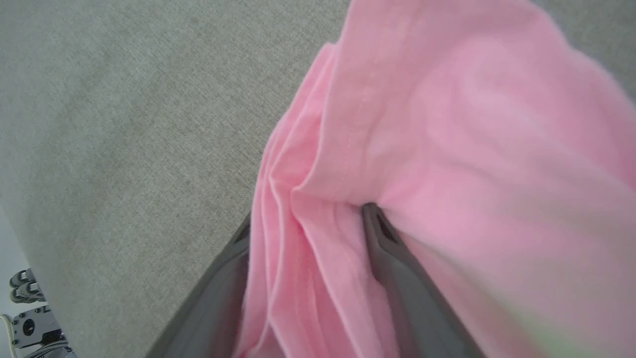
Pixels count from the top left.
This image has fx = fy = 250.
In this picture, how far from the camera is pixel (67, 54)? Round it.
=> 19 cm
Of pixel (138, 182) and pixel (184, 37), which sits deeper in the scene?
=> pixel (184, 37)
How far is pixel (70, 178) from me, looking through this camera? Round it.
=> 15 cm
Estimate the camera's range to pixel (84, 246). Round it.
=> 14 cm
